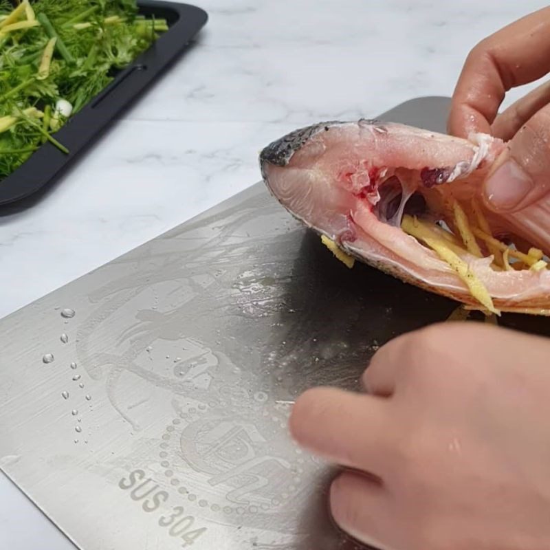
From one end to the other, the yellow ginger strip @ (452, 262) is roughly 2.4 inches.
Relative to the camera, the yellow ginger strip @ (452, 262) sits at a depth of 22.0 inches.
